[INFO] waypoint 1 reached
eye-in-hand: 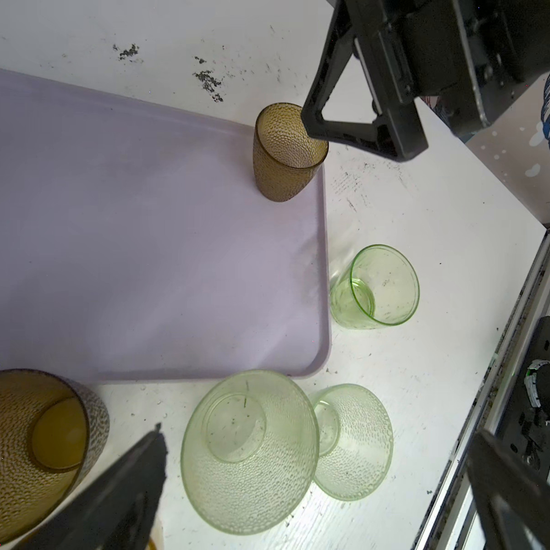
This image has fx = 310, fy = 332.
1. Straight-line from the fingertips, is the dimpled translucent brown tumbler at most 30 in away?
Yes
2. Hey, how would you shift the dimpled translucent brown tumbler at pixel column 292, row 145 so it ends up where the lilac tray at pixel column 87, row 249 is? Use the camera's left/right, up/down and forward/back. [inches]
left by 7.1; down by 4.5; back by 2.8
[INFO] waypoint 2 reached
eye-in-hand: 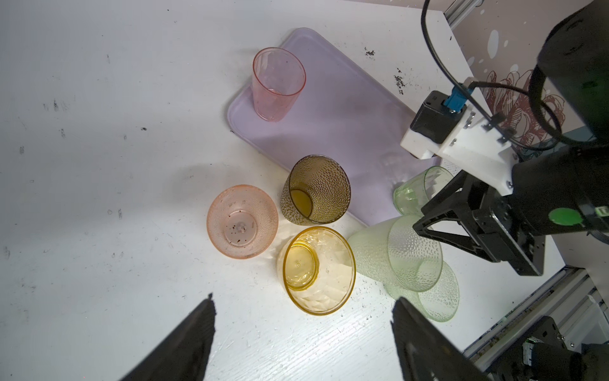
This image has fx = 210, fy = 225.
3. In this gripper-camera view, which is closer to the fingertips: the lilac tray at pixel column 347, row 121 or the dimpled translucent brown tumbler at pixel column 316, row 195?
dimpled translucent brown tumbler
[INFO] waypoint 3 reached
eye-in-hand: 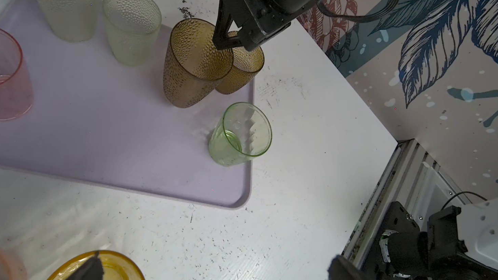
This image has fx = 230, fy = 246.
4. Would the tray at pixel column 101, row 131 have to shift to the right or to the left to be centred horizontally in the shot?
right
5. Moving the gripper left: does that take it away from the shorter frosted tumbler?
No
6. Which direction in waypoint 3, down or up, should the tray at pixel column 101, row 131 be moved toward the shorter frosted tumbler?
up
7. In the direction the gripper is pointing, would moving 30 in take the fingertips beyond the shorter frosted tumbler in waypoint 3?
Yes
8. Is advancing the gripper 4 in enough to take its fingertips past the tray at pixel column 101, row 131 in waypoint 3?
No
